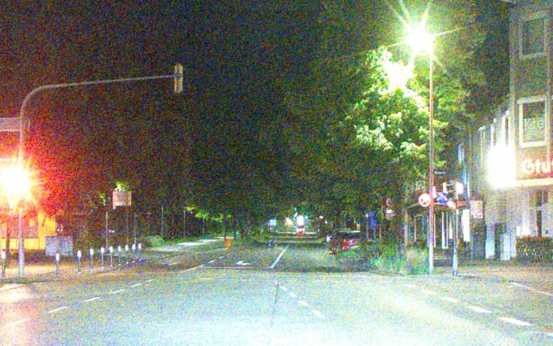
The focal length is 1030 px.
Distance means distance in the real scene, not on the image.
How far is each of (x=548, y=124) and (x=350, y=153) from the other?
7.70m

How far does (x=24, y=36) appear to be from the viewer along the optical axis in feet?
198

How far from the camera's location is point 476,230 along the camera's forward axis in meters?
51.2

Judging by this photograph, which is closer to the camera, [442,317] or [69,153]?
[442,317]

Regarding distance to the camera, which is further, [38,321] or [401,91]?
[401,91]

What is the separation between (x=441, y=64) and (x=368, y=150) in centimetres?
420

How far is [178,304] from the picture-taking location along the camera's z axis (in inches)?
838

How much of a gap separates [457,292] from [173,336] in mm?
13550

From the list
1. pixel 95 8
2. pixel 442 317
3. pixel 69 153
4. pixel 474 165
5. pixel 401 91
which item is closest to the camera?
pixel 442 317

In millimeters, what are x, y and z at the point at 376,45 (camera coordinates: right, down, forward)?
(4091, -4946, 42369)

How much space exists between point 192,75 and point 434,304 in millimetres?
14230

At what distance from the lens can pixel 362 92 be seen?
130ft

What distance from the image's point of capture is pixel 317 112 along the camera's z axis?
4222 centimetres

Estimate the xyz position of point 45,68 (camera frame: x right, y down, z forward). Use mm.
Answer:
(-13290, -5715, 59643)

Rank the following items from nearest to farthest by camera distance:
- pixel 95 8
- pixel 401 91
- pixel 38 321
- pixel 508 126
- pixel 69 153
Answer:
pixel 38 321 < pixel 401 91 < pixel 508 126 < pixel 69 153 < pixel 95 8

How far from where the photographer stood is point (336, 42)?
41.5 metres

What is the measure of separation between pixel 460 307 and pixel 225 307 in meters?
4.85

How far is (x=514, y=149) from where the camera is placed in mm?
40756

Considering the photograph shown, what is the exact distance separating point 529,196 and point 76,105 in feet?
83.1

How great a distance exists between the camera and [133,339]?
14.1m

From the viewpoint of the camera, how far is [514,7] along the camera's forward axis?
40989 millimetres

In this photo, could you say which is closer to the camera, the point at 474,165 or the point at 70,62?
the point at 474,165

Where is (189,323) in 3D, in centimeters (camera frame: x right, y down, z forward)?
(-141, 233, 1668)
